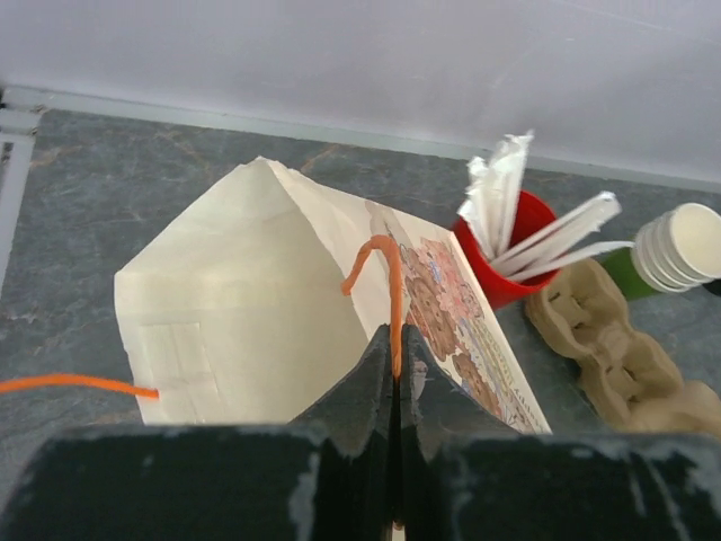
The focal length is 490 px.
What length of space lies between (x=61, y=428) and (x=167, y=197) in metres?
0.249

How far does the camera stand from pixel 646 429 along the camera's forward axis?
1.687 ft

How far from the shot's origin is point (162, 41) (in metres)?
0.511

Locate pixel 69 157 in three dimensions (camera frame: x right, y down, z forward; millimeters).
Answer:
(-310, -121, 548)

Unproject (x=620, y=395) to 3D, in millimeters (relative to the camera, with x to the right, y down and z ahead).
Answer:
(314, 151, 560)

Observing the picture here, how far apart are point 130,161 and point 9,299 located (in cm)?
18.1

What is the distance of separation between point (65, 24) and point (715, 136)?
81.5 cm

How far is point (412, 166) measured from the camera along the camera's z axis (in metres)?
0.640

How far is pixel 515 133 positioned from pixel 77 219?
54.0 centimetres

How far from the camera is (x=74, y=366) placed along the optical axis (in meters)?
0.483

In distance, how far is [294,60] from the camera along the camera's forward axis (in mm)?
535

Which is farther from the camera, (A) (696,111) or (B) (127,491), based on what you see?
(A) (696,111)

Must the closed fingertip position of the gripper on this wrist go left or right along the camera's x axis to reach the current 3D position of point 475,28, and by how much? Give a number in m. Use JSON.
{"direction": "right", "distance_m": 0.107}

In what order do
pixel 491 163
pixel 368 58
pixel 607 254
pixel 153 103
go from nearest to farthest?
pixel 491 163, pixel 368 58, pixel 153 103, pixel 607 254

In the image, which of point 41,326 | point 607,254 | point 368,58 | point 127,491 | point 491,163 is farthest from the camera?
point 607,254

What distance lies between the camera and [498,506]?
0.029 metres

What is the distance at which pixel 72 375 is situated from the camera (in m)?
0.480

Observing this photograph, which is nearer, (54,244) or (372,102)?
(54,244)

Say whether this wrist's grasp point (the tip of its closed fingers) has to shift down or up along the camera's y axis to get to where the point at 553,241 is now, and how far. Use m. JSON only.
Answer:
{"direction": "up", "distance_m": 0.047}

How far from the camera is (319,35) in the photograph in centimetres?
50.1

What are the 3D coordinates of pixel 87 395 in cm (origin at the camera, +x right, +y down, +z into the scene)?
(-25.4, 11.7, 47.8)

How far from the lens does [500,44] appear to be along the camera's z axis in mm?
509

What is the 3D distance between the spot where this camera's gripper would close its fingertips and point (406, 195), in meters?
0.490

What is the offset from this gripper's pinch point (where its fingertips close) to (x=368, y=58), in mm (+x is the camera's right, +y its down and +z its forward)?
(-2, -250, 382)

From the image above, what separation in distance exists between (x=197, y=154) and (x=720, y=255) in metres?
0.599

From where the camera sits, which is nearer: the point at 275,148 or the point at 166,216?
the point at 166,216

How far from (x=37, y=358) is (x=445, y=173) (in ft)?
1.627
